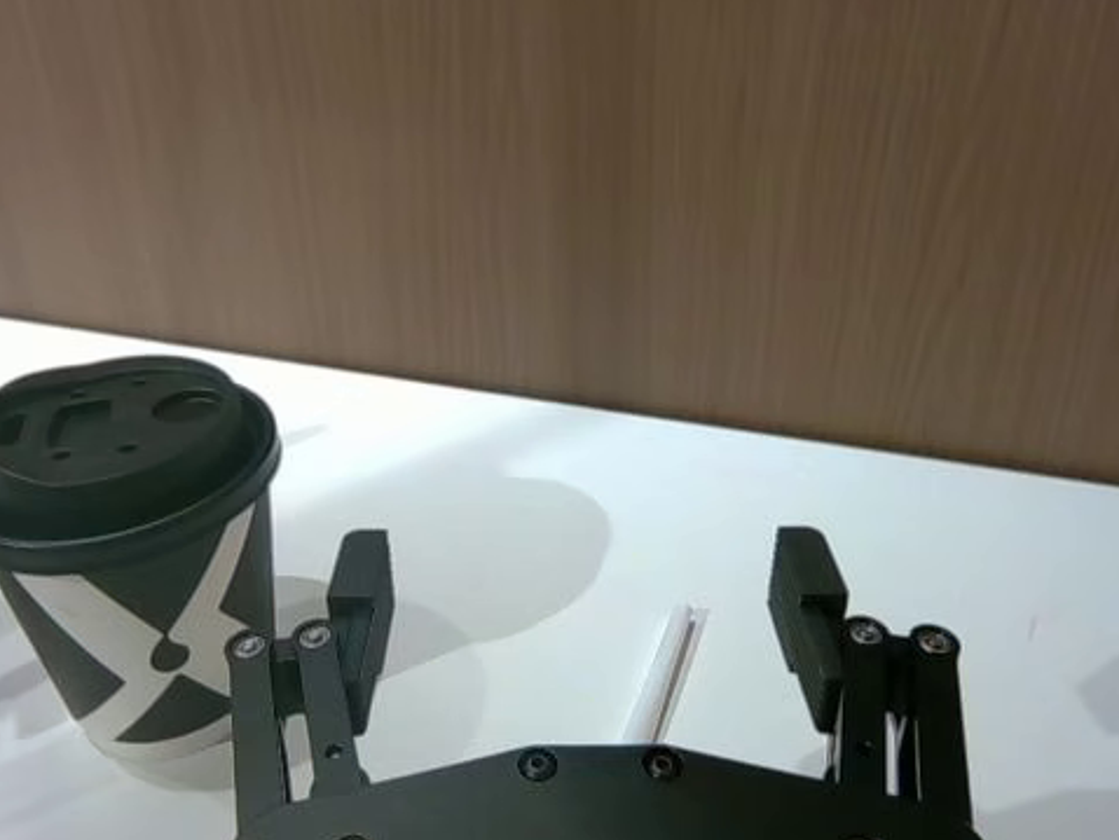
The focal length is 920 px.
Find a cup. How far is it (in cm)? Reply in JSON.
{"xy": [122, 551], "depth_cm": 23.2}
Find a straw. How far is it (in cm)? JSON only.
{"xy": [673, 658], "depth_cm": 31.6}
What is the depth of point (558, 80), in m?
0.398
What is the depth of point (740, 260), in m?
0.409
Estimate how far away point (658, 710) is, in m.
0.297
